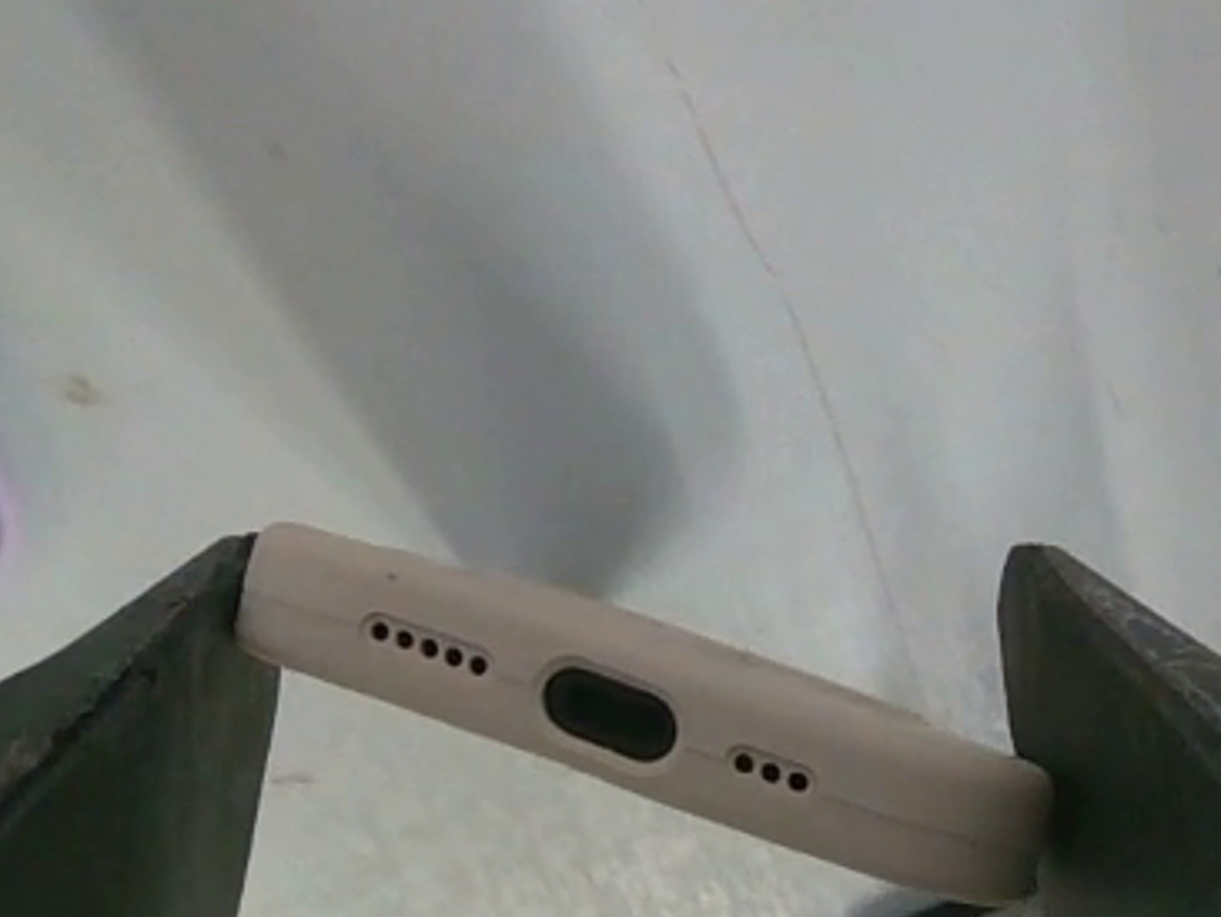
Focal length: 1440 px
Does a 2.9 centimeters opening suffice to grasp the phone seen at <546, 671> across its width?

Yes.

